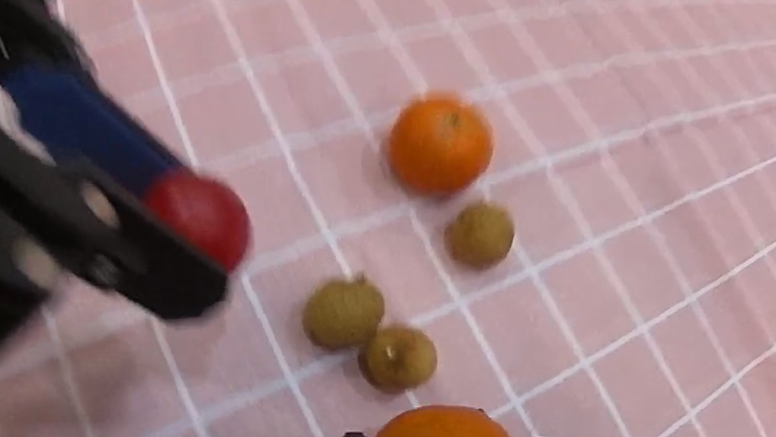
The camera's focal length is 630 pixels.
- I need the width of the small round yellow-brown fruit at pixel (342, 310). Answer in cm. Use a full sentence.
- The breadth of the small round yellow-brown fruit at pixel (342, 310) is about 3.0 centimeters.
- Where along the depth axis is the small round yellow-brown fruit at pixel (342, 310), counting from the camera, in cm? Use a full sentence.
- The distance from the camera to the small round yellow-brown fruit at pixel (342, 310) is 21.8 centimeters.
